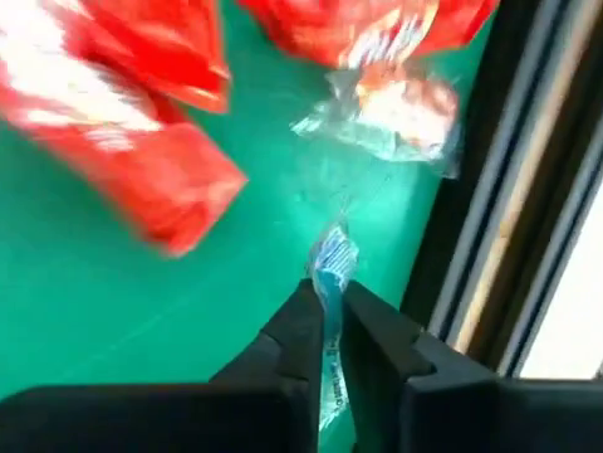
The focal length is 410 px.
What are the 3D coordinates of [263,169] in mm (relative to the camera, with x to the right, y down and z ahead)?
(-13, -20, 143)

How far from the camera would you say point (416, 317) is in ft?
0.598

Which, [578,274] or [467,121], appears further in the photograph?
[578,274]

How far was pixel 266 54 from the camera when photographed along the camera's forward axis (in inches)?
5.12

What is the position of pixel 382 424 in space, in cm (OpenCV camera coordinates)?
(1.4, 3.4, 6.9)

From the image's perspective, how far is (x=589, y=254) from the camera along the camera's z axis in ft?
0.736

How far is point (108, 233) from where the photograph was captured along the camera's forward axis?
5.15 inches

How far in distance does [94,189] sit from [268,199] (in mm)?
56

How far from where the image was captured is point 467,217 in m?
0.167

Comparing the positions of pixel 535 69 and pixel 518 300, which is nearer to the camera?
pixel 535 69

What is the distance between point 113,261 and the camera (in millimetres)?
134

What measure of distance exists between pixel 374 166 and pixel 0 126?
4.75 inches

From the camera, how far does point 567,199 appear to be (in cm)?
18.0

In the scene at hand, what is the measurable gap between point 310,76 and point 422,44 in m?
0.039

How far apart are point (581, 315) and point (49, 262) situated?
0.275 m

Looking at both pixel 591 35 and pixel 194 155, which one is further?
pixel 591 35

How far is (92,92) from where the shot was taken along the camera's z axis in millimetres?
103

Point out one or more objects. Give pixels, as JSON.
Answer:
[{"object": "clear candy", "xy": [329, 267]}]
